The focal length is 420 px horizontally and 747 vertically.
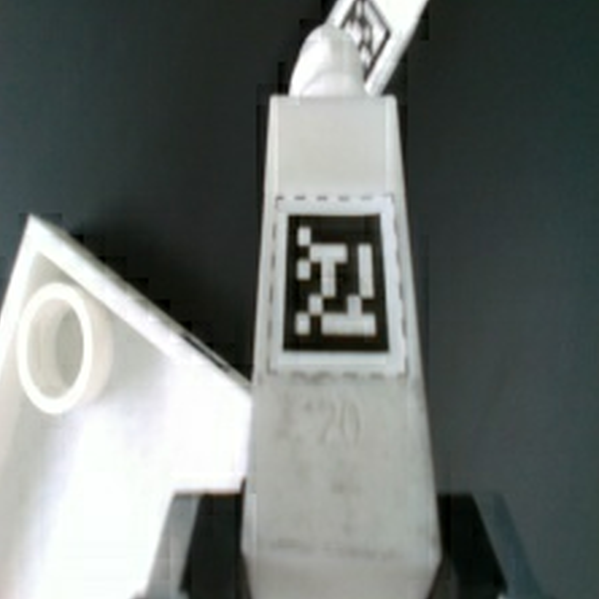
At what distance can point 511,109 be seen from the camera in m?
0.23

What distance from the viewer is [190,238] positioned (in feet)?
0.73

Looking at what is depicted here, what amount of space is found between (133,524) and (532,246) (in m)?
0.22

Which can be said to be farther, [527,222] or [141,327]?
[527,222]

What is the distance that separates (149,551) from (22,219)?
11.5cm

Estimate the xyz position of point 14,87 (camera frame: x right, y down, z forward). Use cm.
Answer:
(-14.7, -6.2, 22.1)

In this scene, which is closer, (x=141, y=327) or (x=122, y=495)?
(x=141, y=327)

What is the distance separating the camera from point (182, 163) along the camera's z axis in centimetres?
22.3

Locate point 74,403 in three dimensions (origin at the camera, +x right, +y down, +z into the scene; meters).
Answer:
(-0.105, 0.027, 0.201)

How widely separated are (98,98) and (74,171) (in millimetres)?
25

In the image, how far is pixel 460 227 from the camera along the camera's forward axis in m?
0.23

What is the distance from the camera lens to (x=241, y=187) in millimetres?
223

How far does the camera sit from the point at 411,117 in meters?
0.23

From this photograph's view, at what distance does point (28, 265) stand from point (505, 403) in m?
0.24

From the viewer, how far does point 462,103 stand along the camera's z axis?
0.23m

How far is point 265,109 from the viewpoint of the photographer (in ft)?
0.74
